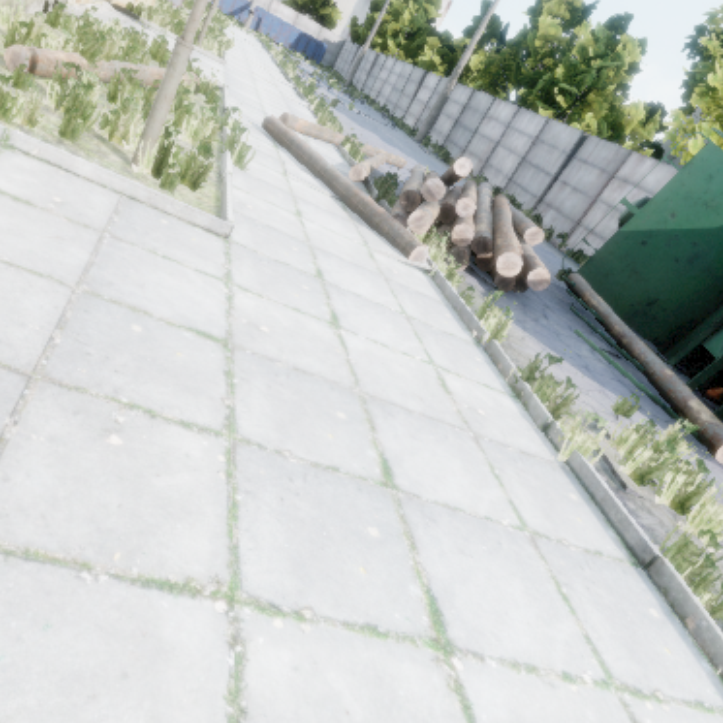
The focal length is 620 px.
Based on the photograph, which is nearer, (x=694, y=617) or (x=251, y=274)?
(x=694, y=617)

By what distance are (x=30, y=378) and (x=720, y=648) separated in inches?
160

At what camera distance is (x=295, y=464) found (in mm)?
3338

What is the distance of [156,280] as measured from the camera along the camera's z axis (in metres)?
4.28

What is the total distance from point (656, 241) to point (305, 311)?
943 centimetres

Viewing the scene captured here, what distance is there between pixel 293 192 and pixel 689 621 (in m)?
6.85

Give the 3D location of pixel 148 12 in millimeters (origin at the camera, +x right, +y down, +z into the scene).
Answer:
(-6818, -11101, 18675)

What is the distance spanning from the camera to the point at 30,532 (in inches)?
84.8

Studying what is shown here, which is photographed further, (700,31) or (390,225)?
(700,31)

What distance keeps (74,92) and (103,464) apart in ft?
17.1

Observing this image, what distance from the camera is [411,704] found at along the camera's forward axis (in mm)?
2454

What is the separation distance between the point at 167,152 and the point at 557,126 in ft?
74.8

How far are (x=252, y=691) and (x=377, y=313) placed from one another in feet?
14.2

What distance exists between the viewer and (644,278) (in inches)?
491

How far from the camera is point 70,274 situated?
3745 mm

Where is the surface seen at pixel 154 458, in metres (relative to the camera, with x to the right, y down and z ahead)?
(-0.96, 0.44, 2.80)

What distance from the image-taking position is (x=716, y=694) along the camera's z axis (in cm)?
363

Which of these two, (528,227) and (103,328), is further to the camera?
(528,227)

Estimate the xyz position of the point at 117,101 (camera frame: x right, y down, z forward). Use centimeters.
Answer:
(-328, -348, 787)

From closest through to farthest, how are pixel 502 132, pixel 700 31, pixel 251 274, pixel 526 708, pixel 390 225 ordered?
pixel 526 708, pixel 251 274, pixel 390 225, pixel 700 31, pixel 502 132

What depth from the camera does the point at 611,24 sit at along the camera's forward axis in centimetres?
2796

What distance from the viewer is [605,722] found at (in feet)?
9.73

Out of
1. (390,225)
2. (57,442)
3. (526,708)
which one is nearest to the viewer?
(57,442)
